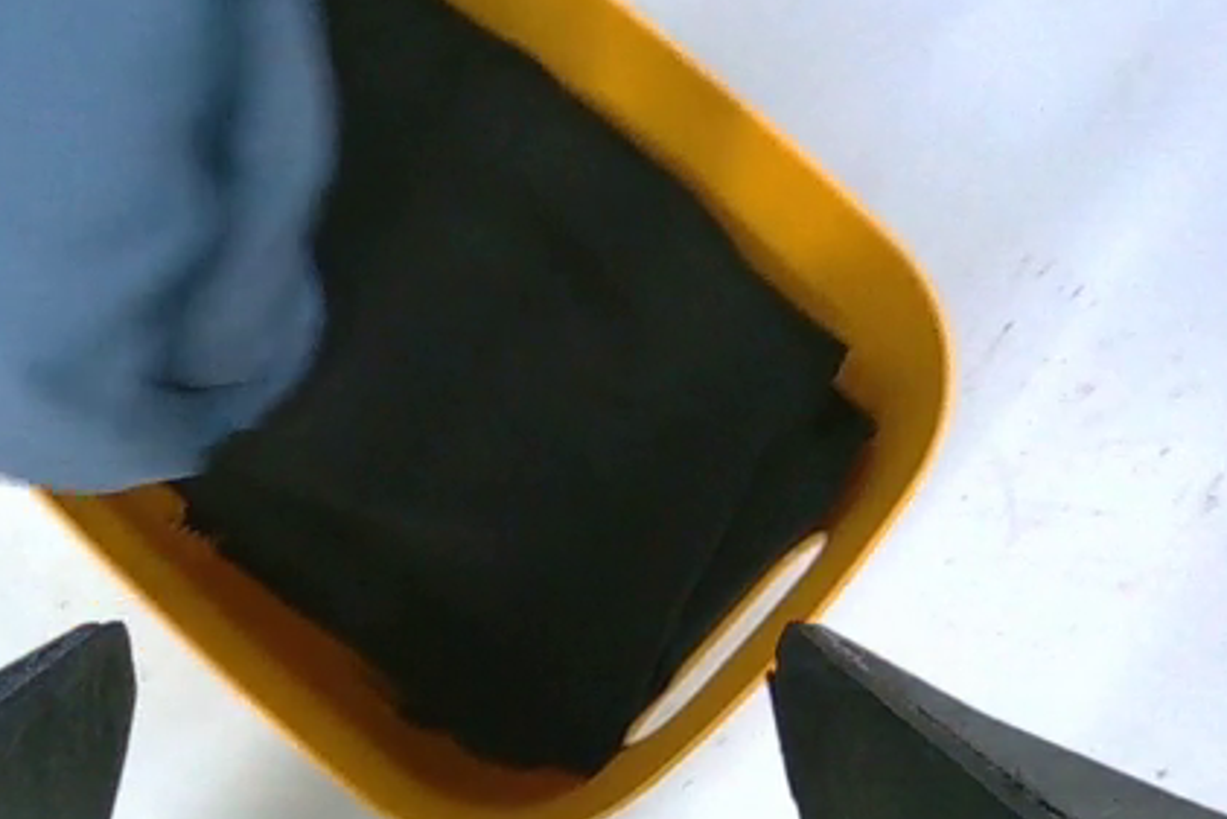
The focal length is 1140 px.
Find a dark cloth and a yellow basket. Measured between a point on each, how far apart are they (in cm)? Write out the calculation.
Dark cloth: pixel (561, 432), depth ~ 33.1 cm
Yellow basket: pixel (814, 246), depth ~ 32.5 cm
Offset in the image plane ~ 9.0 cm
Depth offset = 33.1 - 32.5 = 0.6 cm
Straight-line distance = sqrt(offset in the image plane**2 + depth offset**2) = sqrt(9.0**2 + 0.6**2) = 9.0 cm
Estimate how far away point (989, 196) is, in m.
0.44
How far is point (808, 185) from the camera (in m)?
0.31
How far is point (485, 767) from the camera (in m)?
0.34
